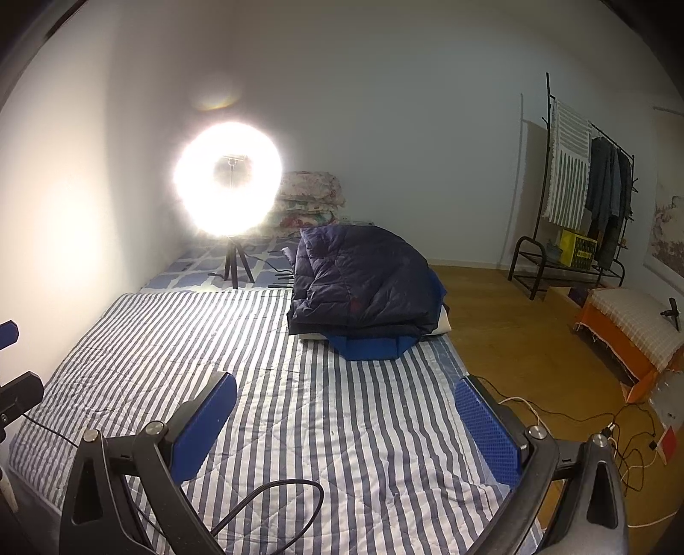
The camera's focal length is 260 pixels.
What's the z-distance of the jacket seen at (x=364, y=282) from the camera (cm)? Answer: ~40.6 cm
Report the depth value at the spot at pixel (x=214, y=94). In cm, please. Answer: ~100.9 cm
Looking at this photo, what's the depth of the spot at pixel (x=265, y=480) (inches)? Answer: ~10.9 in
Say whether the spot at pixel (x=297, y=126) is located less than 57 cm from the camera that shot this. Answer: No
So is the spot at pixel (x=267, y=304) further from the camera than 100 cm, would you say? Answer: No
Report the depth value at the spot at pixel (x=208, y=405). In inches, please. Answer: ~3.2 in
